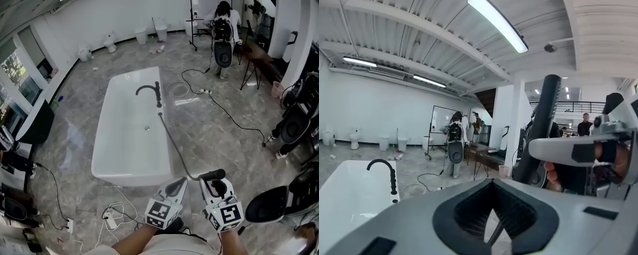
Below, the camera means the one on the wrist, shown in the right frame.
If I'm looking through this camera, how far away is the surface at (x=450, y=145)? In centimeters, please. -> 202.4 cm
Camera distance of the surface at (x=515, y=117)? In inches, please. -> 99.7 in
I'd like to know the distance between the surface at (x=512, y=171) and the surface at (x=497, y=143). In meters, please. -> 1.199 m
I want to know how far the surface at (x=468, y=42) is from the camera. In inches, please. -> 70.5 in
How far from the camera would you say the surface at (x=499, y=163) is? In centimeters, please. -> 283.8 cm
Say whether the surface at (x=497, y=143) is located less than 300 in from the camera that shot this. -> yep
